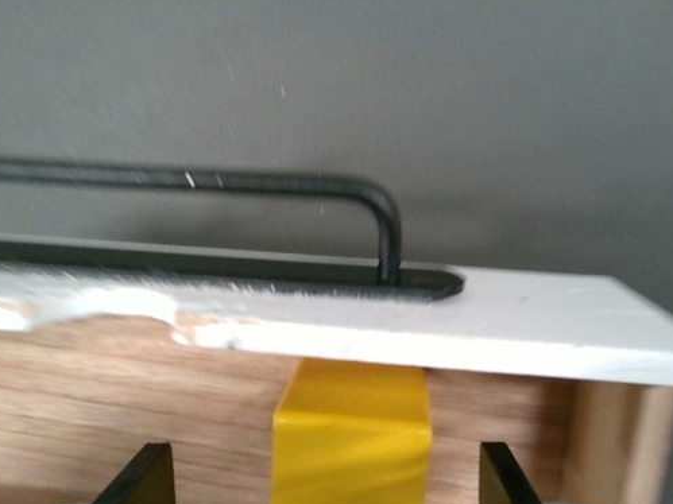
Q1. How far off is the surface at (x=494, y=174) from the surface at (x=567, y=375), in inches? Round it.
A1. About 7 inches

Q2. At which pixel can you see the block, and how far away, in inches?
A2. (x=351, y=458), 6 inches

